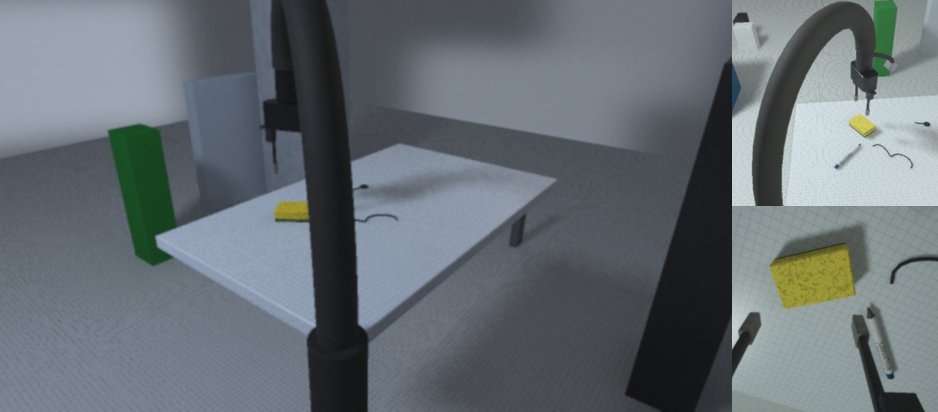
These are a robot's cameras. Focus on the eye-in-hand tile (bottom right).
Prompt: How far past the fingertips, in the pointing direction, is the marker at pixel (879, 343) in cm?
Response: About 9.2 centimetres, forward only.

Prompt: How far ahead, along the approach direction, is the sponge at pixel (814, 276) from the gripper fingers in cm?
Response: I'd say 7.5 centimetres.

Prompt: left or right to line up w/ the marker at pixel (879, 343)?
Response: From what I can see, right.

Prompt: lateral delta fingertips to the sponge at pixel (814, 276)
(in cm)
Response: About 0.4 centimetres to the right, I think.

